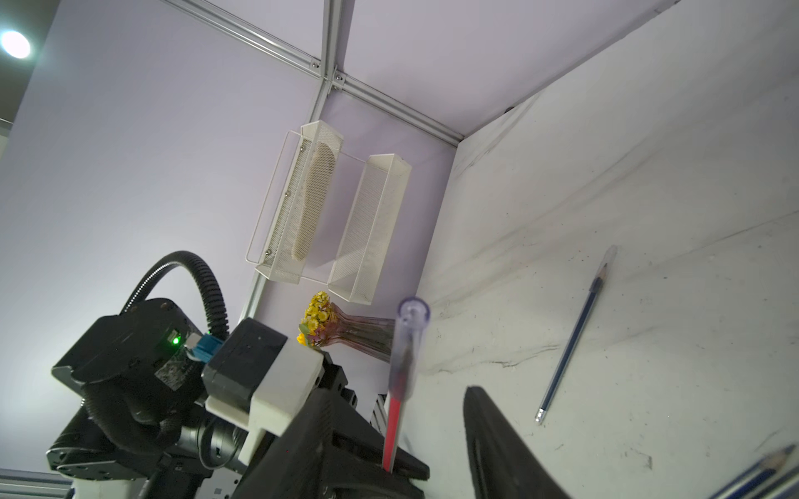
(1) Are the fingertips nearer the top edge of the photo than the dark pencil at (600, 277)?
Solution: no
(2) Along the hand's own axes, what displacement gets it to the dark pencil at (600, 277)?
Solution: right by 8.6 in, down by 3.0 in and forward by 7.5 in
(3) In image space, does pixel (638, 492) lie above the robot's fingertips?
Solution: no
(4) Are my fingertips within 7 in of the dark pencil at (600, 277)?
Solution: no
